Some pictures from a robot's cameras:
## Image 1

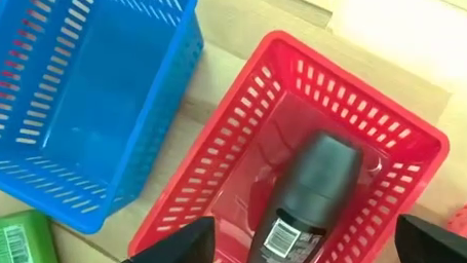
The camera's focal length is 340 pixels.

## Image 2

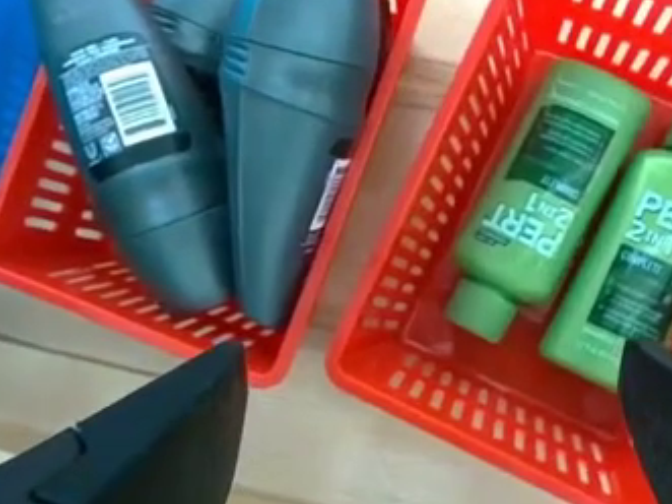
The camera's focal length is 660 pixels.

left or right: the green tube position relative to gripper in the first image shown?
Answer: Left.
